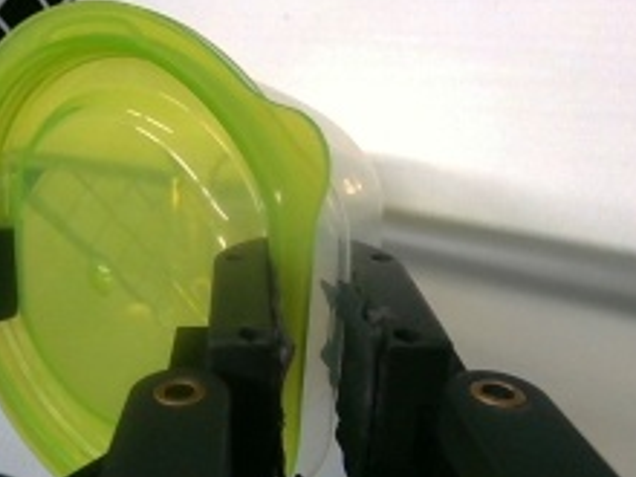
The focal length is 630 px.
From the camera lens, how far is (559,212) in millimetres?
378

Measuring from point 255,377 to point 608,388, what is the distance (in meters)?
0.286

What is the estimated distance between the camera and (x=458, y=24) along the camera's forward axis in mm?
495

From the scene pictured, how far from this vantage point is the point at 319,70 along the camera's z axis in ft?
1.692

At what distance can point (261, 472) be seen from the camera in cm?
7.8

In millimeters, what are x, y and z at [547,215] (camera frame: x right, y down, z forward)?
(129, -13, 379)

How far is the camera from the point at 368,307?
0.287ft

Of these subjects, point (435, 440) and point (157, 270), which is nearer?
point (435, 440)

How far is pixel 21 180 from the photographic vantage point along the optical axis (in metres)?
0.163

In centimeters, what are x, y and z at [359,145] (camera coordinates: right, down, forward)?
(2.8, -6.5, 45.5)

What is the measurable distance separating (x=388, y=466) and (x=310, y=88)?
452mm

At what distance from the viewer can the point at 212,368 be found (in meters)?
0.076

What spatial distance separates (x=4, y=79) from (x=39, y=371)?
0.079 m

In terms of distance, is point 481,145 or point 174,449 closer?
point 174,449

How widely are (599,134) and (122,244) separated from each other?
0.330 metres

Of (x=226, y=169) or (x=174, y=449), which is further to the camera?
(x=226, y=169)

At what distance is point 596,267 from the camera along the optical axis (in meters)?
0.353

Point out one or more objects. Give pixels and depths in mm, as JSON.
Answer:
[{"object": "lid", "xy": [105, 241], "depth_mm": 159}]
